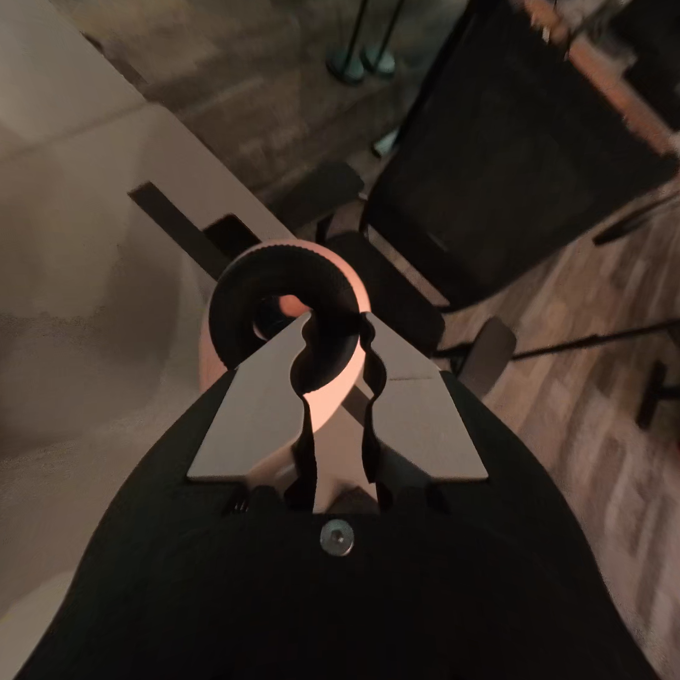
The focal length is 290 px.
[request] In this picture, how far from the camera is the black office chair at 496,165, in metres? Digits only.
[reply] 0.633
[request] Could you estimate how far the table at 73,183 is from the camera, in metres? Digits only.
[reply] 0.494
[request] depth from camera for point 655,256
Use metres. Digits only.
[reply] 2.296
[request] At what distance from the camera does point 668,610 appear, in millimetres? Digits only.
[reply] 1500
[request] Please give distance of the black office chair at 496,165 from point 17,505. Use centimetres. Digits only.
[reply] 101.5
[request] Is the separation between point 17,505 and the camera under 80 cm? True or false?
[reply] True
